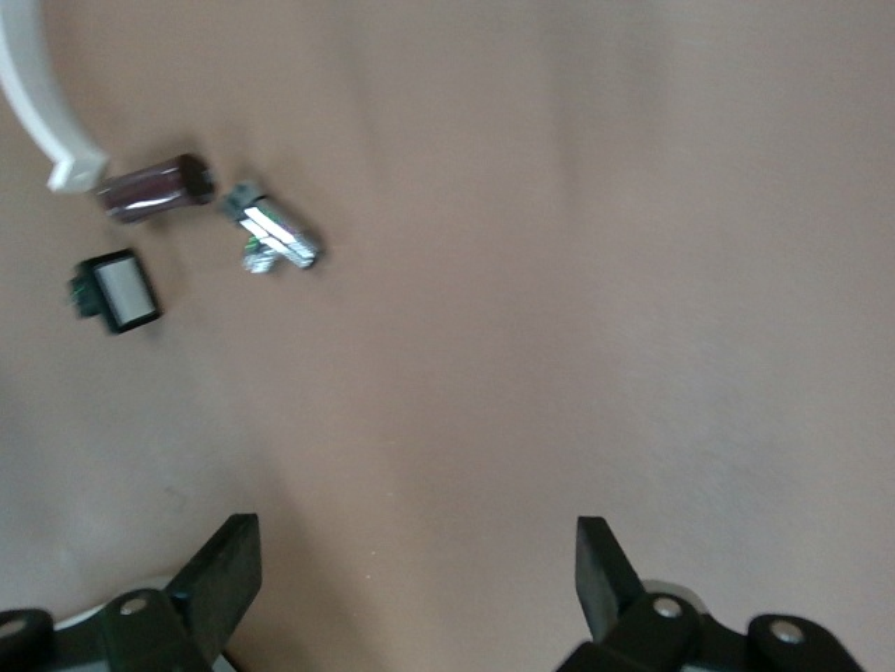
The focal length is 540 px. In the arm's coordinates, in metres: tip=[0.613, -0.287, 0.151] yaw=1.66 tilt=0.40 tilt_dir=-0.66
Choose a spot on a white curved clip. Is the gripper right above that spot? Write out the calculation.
White curved clip: pixel (30, 83)
Spot straight below the gripper: (510, 352)
Offset right in the picture ≈ -0.289 m
Offset up in the picture ≈ 0.145 m
Picture right, in the arm's axes = (cos(yaw), sin(yaw)) = (cos(1.66), sin(1.66)) = (-0.089, 0.996)
Picture up, in the arm's axes = (-sin(yaw), cos(yaw)) = (-0.996, -0.089)
Move = offset right × picture right + offset up × picture up = -0.289 × (-0.089, 0.996) + 0.145 × (-0.996, -0.089) = (-0.119, -0.301) m
Goal = tip + move = (0.613, -0.287) + (-0.119, -0.301) = (0.494, -0.588) m
Distance to move = √((-0.119)² + (-0.301)²) = 0.324 m
Lined up (within 0.02 m)? 0.324 ≥ 0.02, so no
